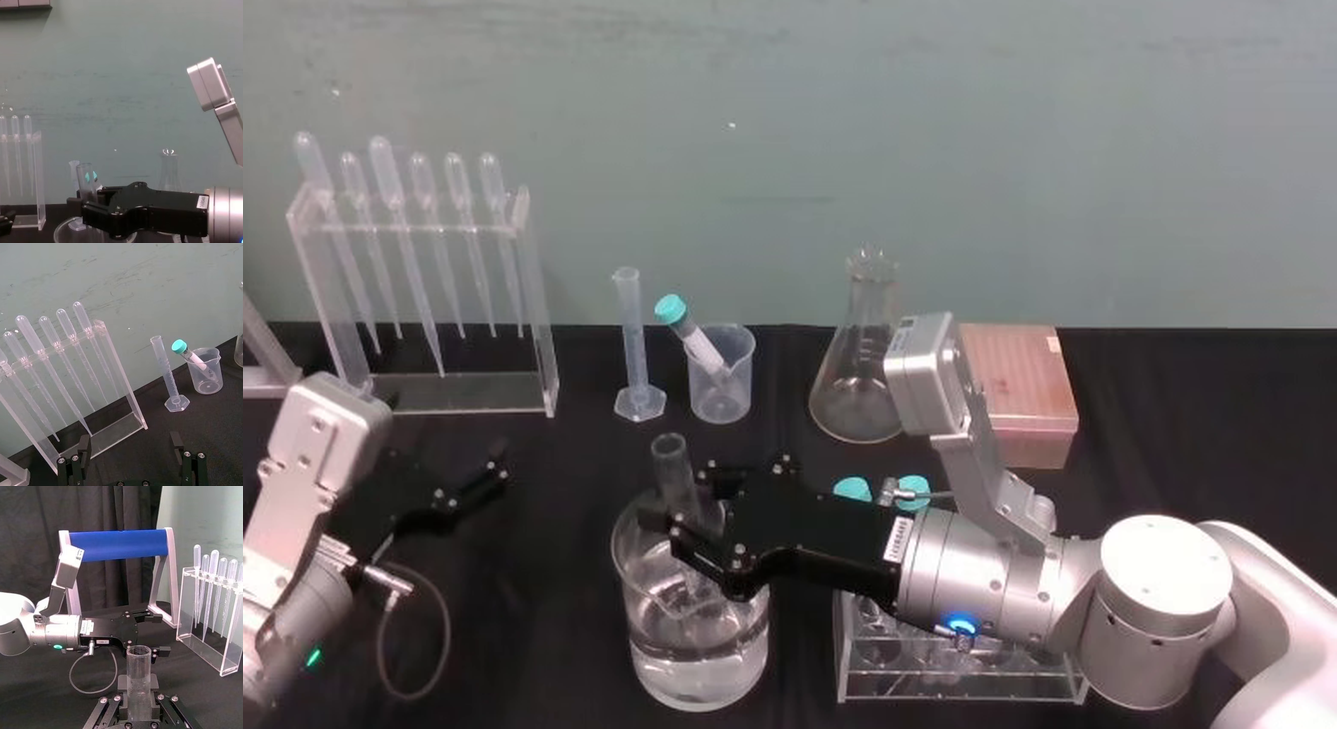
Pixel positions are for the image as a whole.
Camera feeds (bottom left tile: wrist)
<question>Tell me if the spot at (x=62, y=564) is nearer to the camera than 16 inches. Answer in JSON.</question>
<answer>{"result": true}</answer>
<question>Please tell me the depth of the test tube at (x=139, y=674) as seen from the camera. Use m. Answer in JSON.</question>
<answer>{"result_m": 0.142}</answer>
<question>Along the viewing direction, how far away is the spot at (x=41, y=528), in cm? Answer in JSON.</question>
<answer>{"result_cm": 103.8}</answer>
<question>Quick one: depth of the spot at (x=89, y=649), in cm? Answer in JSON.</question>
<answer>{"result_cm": 32.2}</answer>
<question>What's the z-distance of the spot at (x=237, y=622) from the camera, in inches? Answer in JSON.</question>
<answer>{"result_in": 14.3}</answer>
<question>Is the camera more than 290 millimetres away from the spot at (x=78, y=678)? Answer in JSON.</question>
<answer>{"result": true}</answer>
